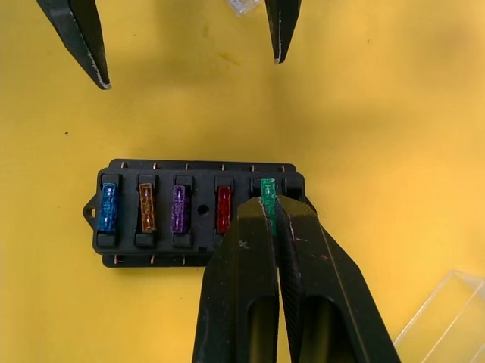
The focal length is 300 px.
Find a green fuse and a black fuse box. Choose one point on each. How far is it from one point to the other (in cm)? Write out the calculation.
Green fuse: pixel (268, 190), depth: about 10.4 cm
Black fuse box: pixel (125, 246), depth: about 12.2 cm
Offset in the image plane: about 6.2 cm
Depth offset = 12.2 - 10.4 = 1.8 cm
Distance = sqrt(offset in the image plane^2 + depth offset^2) = sqrt(6.2^2 + 1.8^2) = 6.5 cm
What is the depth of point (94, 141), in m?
0.154
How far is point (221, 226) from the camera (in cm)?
12.3
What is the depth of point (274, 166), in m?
0.146
